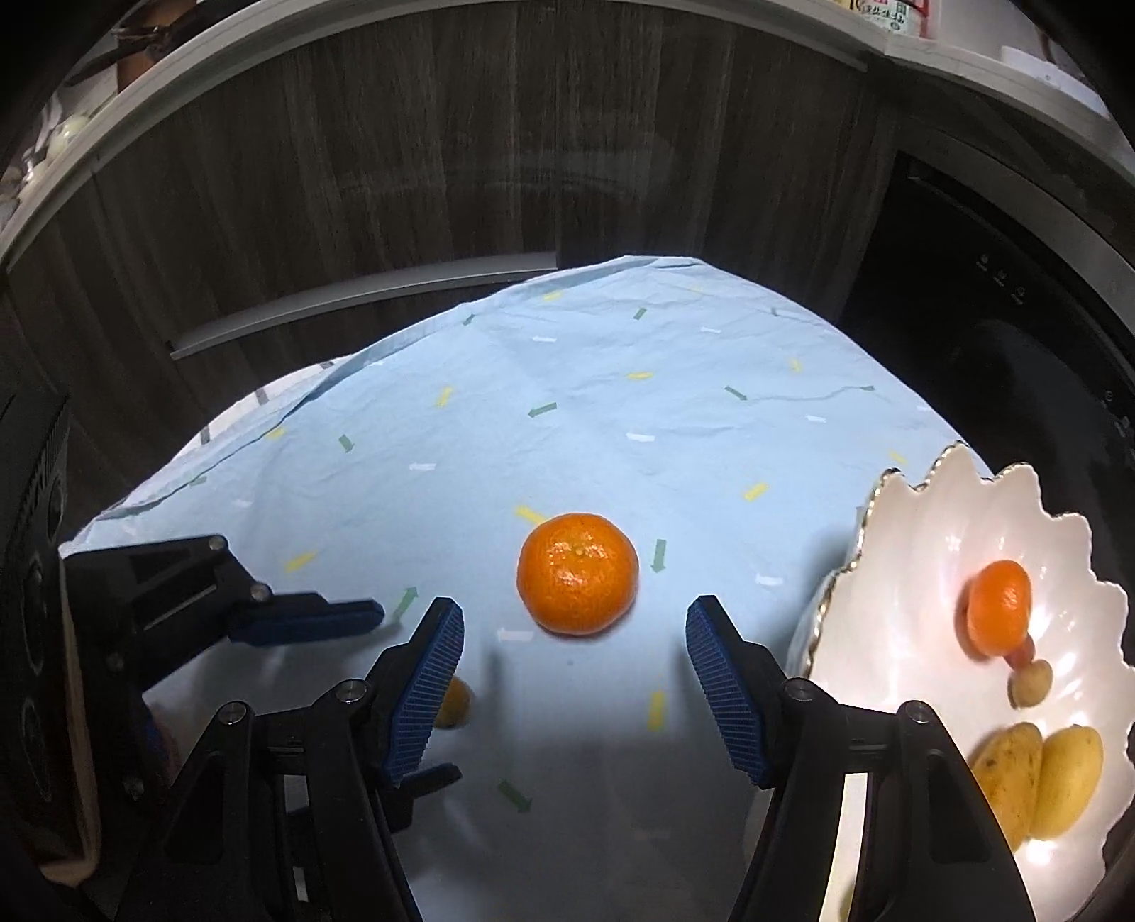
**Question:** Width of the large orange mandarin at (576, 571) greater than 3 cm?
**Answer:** yes

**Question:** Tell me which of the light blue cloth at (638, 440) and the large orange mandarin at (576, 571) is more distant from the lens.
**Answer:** the light blue cloth

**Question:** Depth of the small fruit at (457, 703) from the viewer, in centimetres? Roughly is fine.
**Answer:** 14 cm

